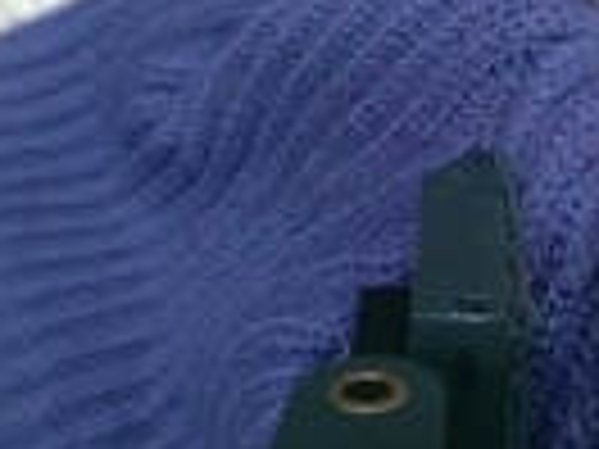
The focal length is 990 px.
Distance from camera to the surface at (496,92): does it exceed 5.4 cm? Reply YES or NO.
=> YES
